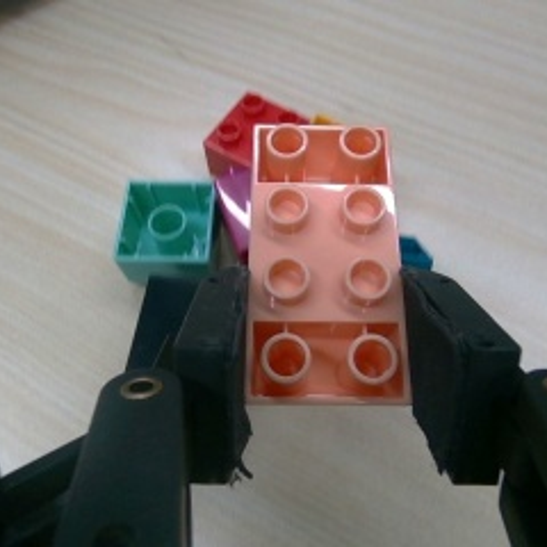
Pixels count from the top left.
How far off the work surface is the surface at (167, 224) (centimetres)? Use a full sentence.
Measured up from the work surface, the surface at (167, 224) is at 1.6 cm.
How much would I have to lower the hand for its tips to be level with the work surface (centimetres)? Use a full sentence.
The fingertips are 6.4 cm off the work surface.
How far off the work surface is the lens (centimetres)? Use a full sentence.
The lens's height over the work surface is 16.8 cm.
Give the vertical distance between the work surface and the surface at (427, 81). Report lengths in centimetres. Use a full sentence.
Relative to the work surface, the height of the surface at (427, 81) is 0.0 cm.
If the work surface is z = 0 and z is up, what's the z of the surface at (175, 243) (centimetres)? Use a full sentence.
The surface at (175, 243) is 2.0 cm above the work surface.
